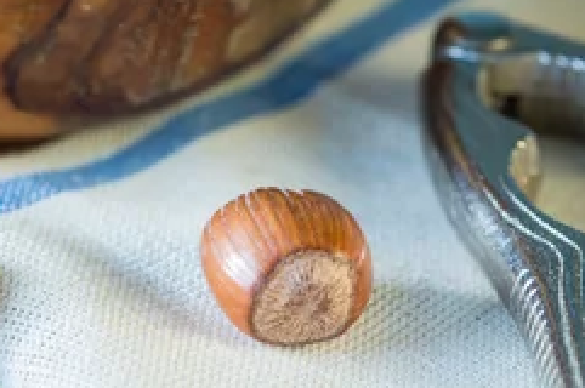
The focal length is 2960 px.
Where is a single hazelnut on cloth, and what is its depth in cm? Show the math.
Location: (287, 265)
Endpoints: (207, 224), (365, 306)
Size in the image = sqrt((365 - 207)**2 + (306 - 224)**2) = 178 px
True size ~ 2.2 cm
Depth = focal length * true size / size in the image = 2960 * 2.2 / 178 = 36.6 cm
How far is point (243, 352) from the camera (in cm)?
36.1
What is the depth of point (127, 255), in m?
0.38
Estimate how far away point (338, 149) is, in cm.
40.9
